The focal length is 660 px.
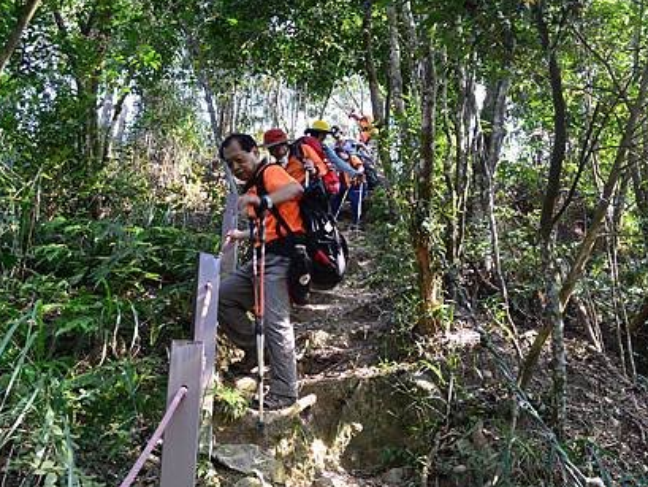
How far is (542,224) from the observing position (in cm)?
407

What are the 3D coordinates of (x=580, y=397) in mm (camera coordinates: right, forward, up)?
(2010, 5097, -1203)

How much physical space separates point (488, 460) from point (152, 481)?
1.96 m

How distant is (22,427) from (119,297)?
1.82 m

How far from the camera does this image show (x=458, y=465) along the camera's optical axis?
422cm

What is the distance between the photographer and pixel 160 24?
607 cm

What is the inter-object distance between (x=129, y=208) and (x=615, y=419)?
189 inches

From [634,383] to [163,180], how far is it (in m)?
6.02

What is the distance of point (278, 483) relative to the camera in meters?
3.89

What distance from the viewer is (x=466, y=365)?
4923mm

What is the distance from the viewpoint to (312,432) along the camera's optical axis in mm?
4420

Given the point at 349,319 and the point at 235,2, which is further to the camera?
the point at 235,2

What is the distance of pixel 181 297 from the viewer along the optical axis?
4.77 metres

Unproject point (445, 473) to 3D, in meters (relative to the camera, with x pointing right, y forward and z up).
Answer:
(0.78, 4.21, -1.47)

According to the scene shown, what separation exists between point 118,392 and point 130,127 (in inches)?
236

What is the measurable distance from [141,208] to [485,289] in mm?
3479

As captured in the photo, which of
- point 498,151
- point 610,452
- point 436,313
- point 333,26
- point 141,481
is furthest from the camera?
point 333,26

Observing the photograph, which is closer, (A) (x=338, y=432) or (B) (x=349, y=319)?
(A) (x=338, y=432)

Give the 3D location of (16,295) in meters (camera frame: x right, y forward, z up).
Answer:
(-1.97, 4.36, -0.33)

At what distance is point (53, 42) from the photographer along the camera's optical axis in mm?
4880

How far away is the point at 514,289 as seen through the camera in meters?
6.11

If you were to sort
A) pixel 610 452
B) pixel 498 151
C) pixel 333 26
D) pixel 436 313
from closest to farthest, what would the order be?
pixel 610 452 < pixel 436 313 < pixel 498 151 < pixel 333 26

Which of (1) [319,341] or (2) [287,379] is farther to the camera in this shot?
(1) [319,341]
